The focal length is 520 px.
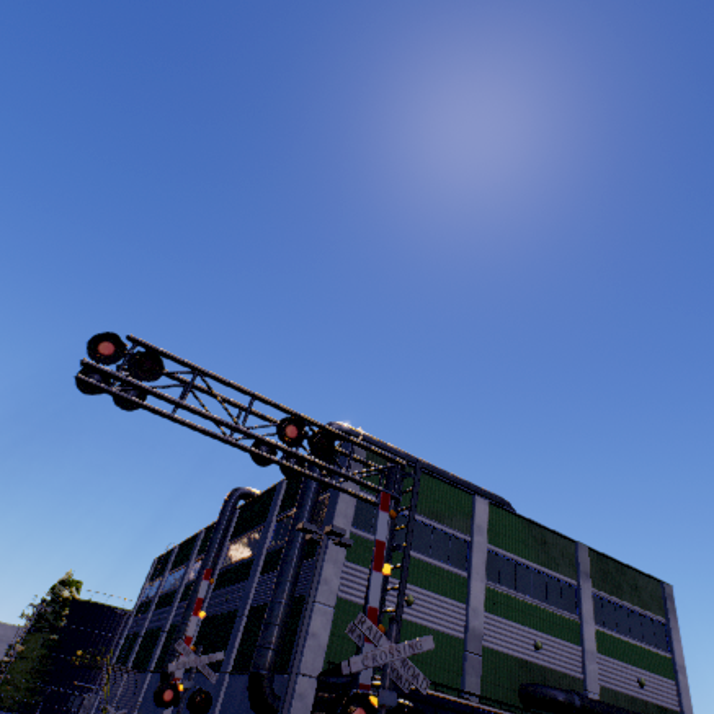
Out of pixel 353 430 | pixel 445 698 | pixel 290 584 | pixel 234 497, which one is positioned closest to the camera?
pixel 445 698

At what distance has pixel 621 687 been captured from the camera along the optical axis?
92.2 feet

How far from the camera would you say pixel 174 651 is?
3099 cm

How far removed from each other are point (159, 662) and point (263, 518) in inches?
584

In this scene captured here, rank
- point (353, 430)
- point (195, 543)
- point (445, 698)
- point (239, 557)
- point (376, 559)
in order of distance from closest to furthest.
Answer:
point (376, 559) → point (445, 698) → point (353, 430) → point (239, 557) → point (195, 543)

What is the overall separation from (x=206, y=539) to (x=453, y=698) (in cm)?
2883

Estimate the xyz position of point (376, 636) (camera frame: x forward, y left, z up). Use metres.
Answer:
(10.09, -0.40, -5.45)

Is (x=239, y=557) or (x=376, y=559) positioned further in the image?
(x=239, y=557)

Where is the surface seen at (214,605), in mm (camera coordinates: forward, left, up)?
(32808, 8607, -15613)

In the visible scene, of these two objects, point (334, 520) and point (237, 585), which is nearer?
point (334, 520)

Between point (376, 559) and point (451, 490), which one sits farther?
point (451, 490)

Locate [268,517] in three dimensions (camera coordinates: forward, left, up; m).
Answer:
(31.06, 5.08, -9.76)

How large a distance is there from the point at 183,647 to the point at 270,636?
3392 millimetres

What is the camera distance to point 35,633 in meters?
63.7

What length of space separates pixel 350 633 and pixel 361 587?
13.1 m

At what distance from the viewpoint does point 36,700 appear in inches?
2454

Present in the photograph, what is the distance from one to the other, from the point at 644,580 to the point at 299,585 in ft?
75.9

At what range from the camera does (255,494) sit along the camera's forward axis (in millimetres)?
37338

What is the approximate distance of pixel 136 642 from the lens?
4531 centimetres

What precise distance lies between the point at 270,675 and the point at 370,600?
12.9 m

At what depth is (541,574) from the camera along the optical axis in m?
28.8

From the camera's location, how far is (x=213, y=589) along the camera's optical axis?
34.6 m

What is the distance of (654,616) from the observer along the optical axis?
105 ft
